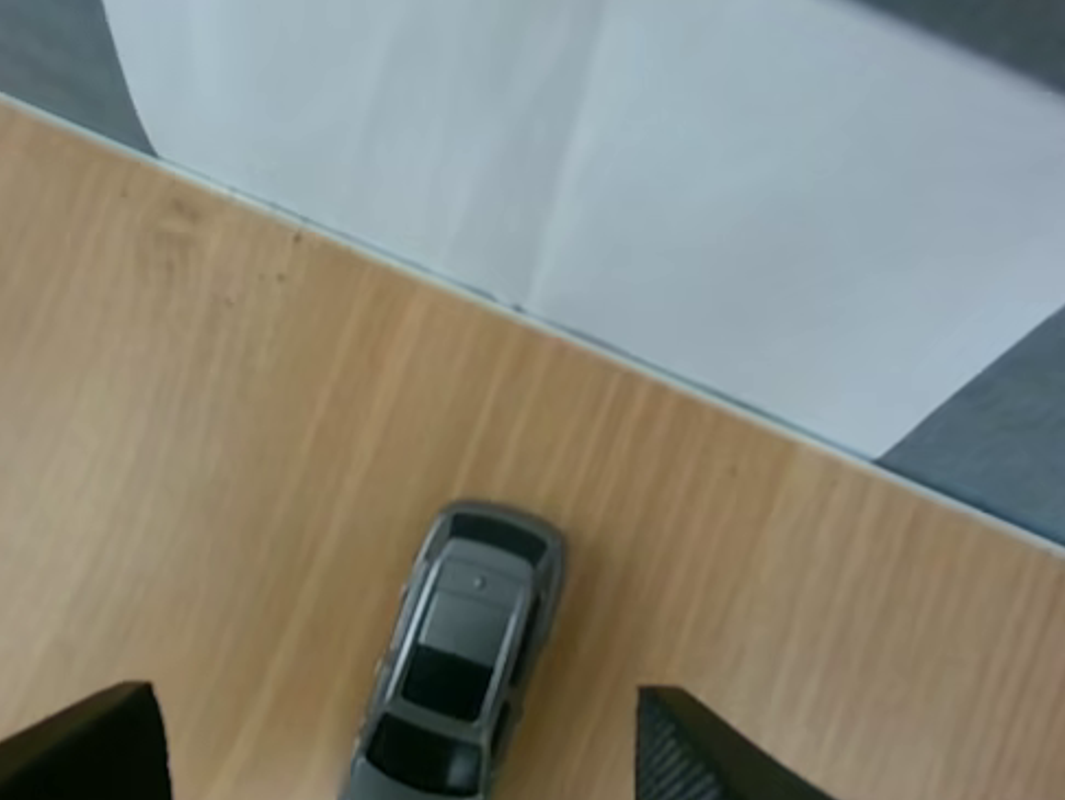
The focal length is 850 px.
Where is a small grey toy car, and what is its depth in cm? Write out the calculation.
Location: (445, 687)
Opposite edges: (380, 666), (519, 713)
Size in the image = √((519 - 380)² + (713 - 666)²) = 147 px
True size ≈ 2.5 cm
Distance = focal length × true size / size in the image = 850 × 2.5 / 147 = 14.5 cm
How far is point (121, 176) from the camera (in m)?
0.169
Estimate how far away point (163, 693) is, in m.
0.161
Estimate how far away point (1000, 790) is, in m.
0.162
